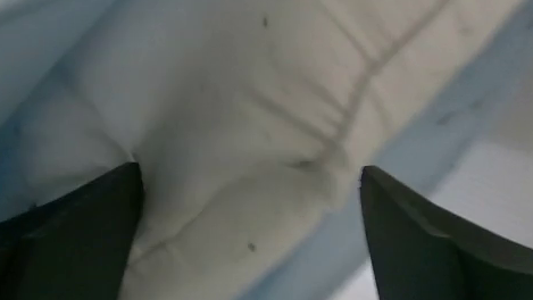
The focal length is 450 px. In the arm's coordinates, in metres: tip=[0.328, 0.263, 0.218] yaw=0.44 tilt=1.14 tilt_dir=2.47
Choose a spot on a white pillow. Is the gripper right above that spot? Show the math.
White pillow: at (268, 109)
Going straight down, the gripper lands at: (249, 174)
Gap right in the picture ≈ 0.012 m
Gap up in the picture ≈ 0.021 m
Picture right, in the arm's axes = (cos(yaw), sin(yaw)) = (cos(0.44), sin(0.44)) = (0.905, 0.426)
Picture up, in the arm's axes = (-sin(yaw), cos(yaw)) = (-0.426, 0.905)
Move = gap right × picture right + gap up × picture up = 0.012 × (0.905, 0.426) + 0.021 × (-0.426, 0.905) = (0.002, 0.024) m
Target = tip + move = (0.328, 0.263) + (0.002, 0.024) = (0.330, 0.287) m
Length of the move = √(0.002² + 0.024²) = 0.024 m
Lined up (within 0.02 m)? 0.024 ≥ 0.02, so no
